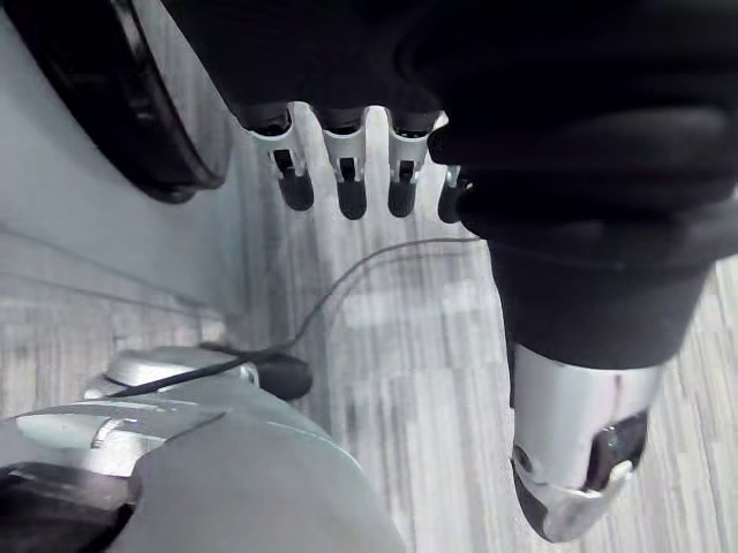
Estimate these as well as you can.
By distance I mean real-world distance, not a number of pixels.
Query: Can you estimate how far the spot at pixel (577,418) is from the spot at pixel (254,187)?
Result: 64.9 centimetres
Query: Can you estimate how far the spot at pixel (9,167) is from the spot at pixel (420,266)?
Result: 58.0 centimetres
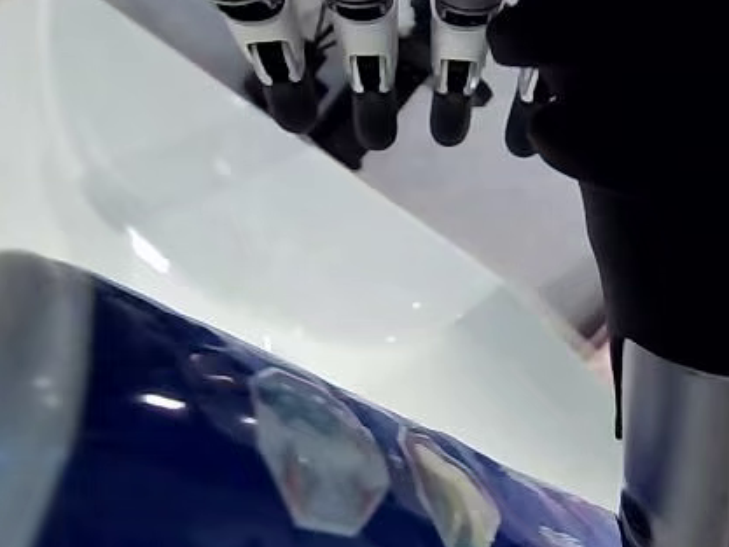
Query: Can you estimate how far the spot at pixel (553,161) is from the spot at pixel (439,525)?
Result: 5.0 centimetres
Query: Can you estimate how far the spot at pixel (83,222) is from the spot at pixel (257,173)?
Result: 10.7 centimetres
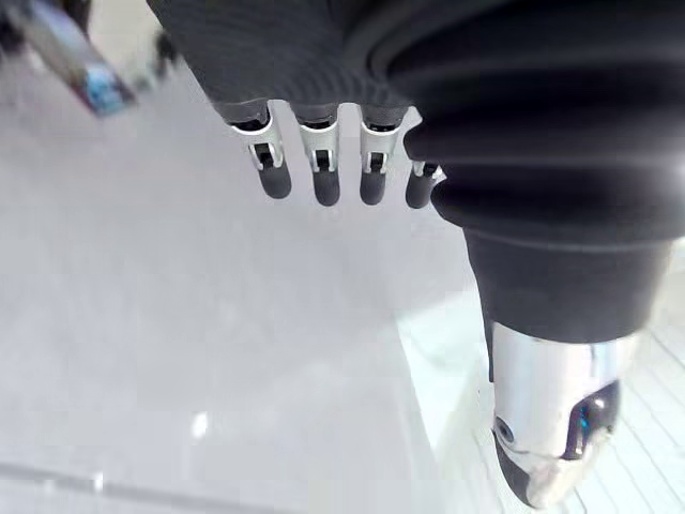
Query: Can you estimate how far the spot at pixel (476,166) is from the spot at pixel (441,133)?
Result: 1.1 centimetres
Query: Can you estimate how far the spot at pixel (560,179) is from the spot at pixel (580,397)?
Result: 13.5 centimetres
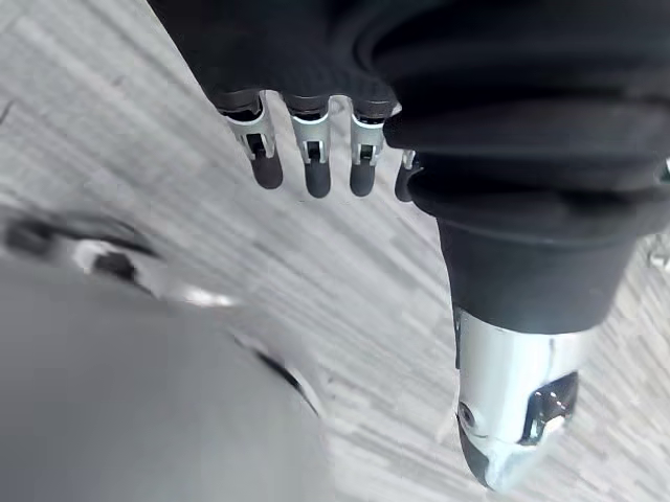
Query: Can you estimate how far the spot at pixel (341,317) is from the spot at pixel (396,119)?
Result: 56.5 centimetres
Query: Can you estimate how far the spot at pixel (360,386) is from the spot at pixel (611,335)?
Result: 93.1 centimetres
